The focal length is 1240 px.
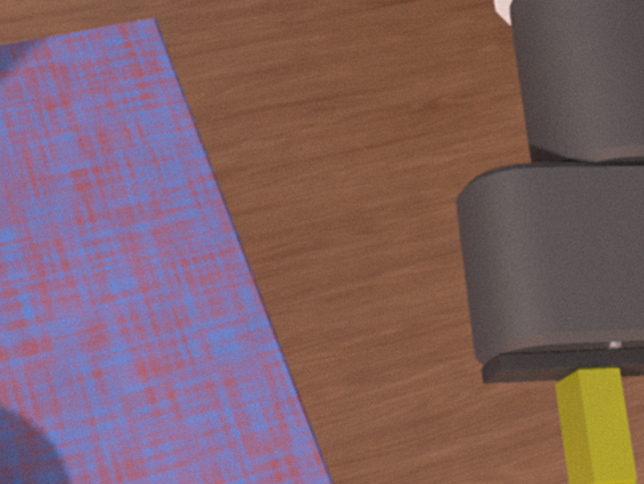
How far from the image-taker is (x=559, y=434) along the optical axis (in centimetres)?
148.6

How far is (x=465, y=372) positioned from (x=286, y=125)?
43.0cm

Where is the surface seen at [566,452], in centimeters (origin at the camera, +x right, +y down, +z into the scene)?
(8.3, 7.1, 42.1)

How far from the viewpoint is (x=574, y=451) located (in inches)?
16.29

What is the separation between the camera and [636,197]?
419mm

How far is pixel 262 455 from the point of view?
1.824ft

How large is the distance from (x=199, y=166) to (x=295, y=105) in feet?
3.583

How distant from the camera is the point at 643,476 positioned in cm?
146.7

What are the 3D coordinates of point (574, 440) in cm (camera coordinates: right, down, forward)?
(8.4, 6.6, 41.3)

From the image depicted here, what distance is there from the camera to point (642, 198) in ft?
1.376

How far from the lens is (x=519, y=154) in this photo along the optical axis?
171.7 centimetres

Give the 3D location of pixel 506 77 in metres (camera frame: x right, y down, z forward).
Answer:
(0.267, -0.237, 1.794)

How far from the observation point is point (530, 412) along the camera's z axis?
4.913ft

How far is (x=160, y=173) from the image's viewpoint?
635 millimetres

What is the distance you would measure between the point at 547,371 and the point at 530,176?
0.065 metres
